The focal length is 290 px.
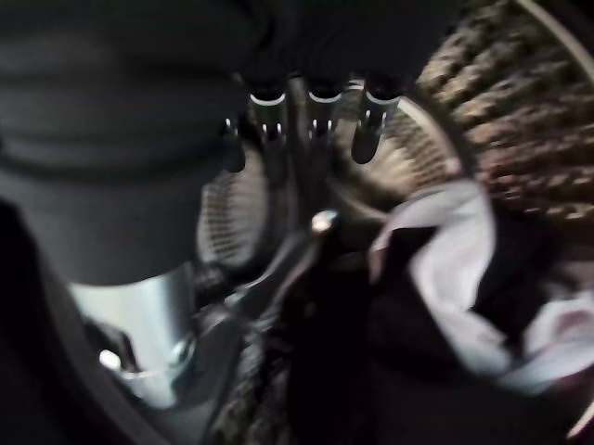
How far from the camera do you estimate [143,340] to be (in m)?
0.09

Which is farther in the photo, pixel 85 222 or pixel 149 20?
pixel 85 222

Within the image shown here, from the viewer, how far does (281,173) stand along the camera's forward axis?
147 millimetres

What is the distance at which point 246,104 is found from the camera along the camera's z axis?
62 mm

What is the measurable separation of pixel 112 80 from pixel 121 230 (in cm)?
3.3

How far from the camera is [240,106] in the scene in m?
0.06

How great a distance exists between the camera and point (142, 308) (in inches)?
3.30

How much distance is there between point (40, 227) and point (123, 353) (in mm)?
53

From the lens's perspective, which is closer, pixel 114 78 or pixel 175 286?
pixel 114 78

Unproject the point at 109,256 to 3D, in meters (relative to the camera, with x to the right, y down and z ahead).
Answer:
(-0.042, 0.005, 0.071)

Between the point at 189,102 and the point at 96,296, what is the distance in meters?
0.06

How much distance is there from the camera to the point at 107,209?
0.201 ft

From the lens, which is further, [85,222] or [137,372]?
[137,372]

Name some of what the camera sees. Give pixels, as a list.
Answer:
- clothes (446, 278)

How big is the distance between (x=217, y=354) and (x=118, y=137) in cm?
16.3

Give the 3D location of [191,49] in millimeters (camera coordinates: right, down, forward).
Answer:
(-14, -30, 47)

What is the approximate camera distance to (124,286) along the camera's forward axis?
78mm

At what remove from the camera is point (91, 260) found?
0.07 m
